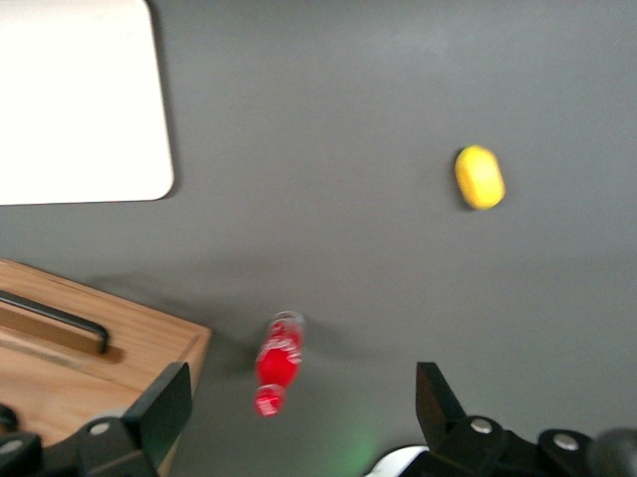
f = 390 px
Query: the depth at the bottle at 276,365 (centimeters)? Roughly is fine.
Result: 47
Query: Estimate how far from the lens point 448,380 is. Report lengths in centimeters. Roughly is fine.
Result: 62
Query: depth of point 182,188
Report lengths in centimeters. Roughly is fine.
Result: 54
Query: Which one is more in the foreground, point 506,381 or point 132,96?
Result: point 132,96
Query: How far off is point 463,115 from whoever took this picture (centimeters)? Roughly is fine.
Result: 51
Query: What's the depth of point 154,242 in this frame (centimeters)? Roughly is fine.
Result: 56
